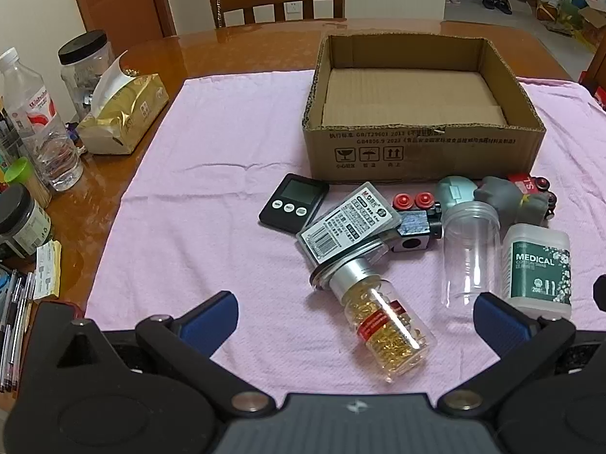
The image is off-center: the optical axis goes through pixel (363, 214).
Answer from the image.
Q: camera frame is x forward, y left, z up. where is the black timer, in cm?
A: (38.0, 6.3, 1.3)
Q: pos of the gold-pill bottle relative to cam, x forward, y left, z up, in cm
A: (25.4, -2.5, -8.9)
